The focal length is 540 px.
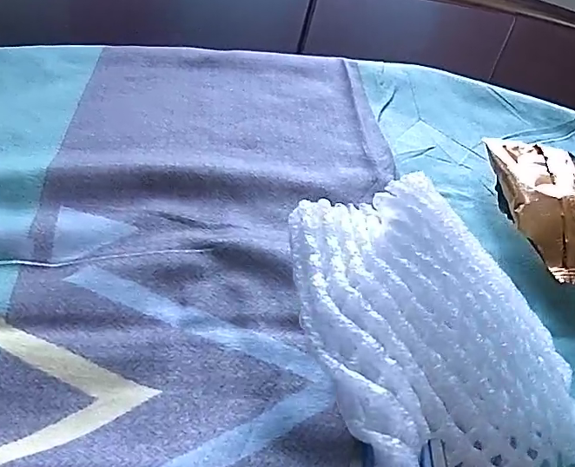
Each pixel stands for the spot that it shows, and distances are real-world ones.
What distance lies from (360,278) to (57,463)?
97 mm

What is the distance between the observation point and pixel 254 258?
19.6 centimetres

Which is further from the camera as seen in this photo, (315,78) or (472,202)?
(315,78)

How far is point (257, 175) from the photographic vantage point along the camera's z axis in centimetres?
23.6

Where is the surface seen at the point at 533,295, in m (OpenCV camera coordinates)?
(0.107, 0.025, 0.215)

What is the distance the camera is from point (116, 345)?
0.16 meters

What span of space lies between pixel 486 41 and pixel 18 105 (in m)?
0.65

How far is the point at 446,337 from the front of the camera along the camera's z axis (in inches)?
5.34

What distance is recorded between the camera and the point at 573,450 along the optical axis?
0.14m

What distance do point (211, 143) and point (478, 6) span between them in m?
0.56

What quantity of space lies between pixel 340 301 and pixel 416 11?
1.931 feet

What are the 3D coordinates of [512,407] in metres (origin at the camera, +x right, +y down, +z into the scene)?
(0.061, 0.047, 0.132)

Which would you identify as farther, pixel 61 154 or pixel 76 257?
pixel 61 154

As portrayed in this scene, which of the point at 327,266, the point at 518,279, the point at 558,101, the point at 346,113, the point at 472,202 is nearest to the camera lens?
the point at 327,266

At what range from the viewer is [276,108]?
29.5 cm

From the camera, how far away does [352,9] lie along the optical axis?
58.5 cm

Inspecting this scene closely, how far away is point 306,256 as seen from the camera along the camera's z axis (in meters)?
0.15

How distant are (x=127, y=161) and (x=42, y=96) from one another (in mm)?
84

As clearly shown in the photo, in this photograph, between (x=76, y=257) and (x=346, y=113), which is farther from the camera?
(x=346, y=113)

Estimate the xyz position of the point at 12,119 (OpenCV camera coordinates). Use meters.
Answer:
(-0.143, -0.063, 0.246)

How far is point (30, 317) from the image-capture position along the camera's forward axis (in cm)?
16.1

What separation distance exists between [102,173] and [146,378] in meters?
0.10

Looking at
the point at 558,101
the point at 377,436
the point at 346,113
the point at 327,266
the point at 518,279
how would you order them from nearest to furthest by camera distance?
the point at 377,436
the point at 327,266
the point at 518,279
the point at 346,113
the point at 558,101
